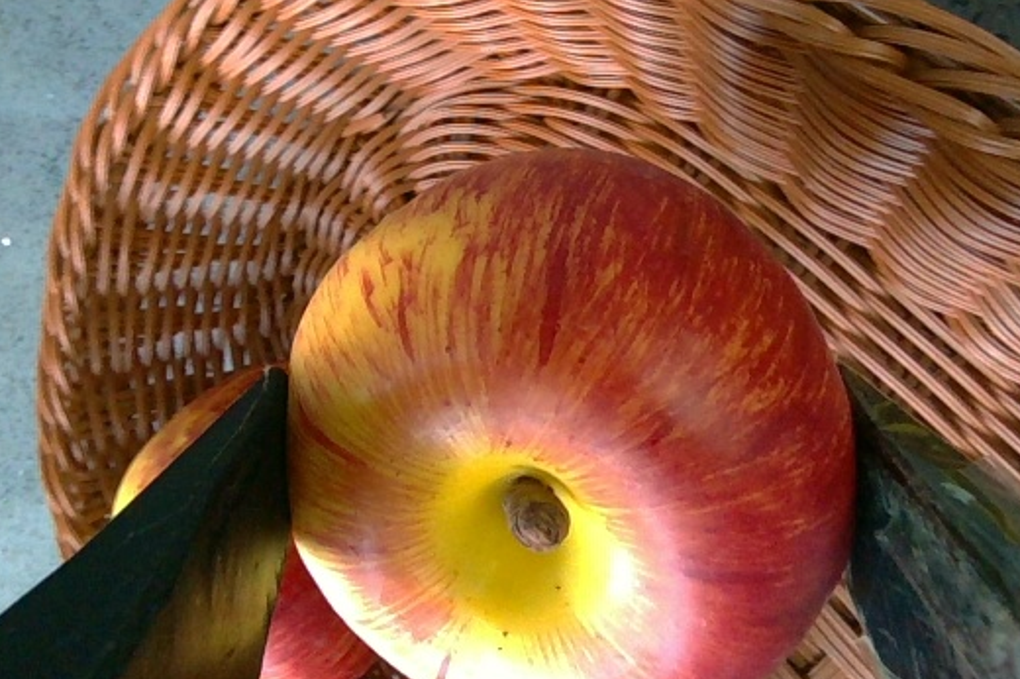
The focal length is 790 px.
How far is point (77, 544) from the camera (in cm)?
20.7
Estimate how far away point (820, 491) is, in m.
0.079
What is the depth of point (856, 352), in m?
0.173
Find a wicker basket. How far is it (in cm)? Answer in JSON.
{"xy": [430, 16], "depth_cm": 19.8}
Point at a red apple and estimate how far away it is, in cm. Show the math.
Location: (573, 468)
Edge pixels: (291, 419), (850, 419)
Span in pixels = 850 - 291 = 559 px
Physical span ≈ 6.1 cm
Distance from the camera = focal length × physical span / span in pixels = 790 × 6.1 / 559 = 8.6 cm
